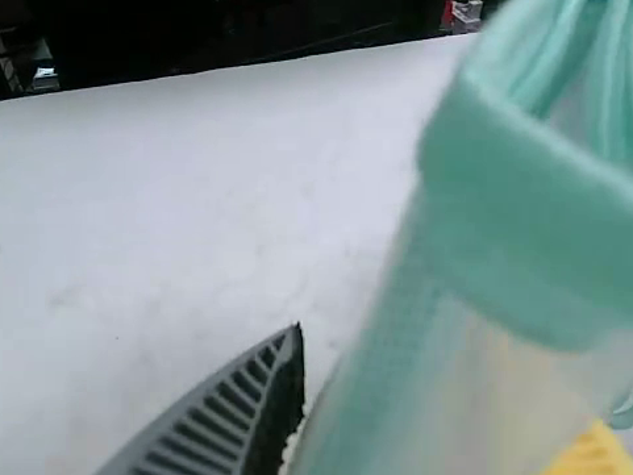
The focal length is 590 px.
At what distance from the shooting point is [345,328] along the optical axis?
30.7 centimetres

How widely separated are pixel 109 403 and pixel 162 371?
0.088 ft

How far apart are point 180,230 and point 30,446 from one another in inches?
5.59

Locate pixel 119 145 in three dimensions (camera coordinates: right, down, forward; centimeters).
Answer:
(-14.2, -6.6, 43.3)

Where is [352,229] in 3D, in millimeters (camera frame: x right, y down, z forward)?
(21, -5, 357)

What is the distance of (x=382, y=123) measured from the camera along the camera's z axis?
1.417 feet

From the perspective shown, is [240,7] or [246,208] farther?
[240,7]

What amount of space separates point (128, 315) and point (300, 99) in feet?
0.72

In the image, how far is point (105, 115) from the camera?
18.17 inches

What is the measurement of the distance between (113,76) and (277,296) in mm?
493

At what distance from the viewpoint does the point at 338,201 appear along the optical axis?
0.38 meters

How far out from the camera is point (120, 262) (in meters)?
0.35

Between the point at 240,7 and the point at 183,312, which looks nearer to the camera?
the point at 183,312

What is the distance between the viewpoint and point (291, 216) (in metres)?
0.37

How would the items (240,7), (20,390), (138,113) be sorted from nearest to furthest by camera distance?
(20,390) → (138,113) → (240,7)

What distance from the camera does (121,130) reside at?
0.45 m

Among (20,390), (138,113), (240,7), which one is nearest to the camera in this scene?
(20,390)

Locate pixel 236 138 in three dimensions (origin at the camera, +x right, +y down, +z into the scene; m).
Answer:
(-0.058, -0.071, 0.430)

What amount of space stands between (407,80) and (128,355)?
11.70 inches

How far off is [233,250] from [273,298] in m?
0.04

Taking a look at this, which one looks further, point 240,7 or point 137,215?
point 240,7

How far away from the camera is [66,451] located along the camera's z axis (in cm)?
27.2

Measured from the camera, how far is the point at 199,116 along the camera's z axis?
0.45m
